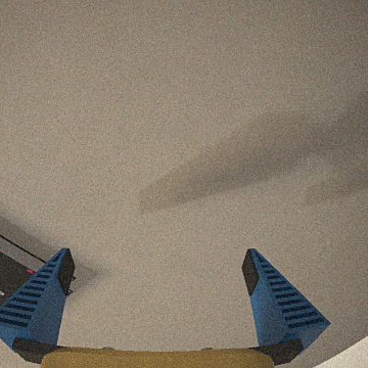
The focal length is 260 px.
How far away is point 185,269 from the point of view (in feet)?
0.639

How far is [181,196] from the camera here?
0.156 meters

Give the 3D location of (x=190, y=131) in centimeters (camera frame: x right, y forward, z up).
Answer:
(0.4, 13.4, 2.7)

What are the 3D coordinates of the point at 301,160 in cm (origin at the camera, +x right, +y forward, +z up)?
(7.3, 15.1, 1.4)

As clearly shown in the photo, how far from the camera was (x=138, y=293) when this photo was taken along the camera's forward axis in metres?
0.209

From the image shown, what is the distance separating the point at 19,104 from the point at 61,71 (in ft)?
0.098

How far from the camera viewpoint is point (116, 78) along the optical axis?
0.114 meters

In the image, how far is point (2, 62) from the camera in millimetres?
99

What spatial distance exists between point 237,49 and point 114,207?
0.113 meters

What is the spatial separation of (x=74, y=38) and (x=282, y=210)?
0.529 feet

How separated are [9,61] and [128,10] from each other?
0.210ft

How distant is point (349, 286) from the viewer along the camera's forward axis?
0.256 m

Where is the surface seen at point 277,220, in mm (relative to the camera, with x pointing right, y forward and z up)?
(66, 176, -25)

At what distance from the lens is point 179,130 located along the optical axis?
0.133 meters

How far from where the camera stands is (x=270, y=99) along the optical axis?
128 millimetres

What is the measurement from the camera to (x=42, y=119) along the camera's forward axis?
0.120 meters

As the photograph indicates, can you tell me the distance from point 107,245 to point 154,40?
13.3cm
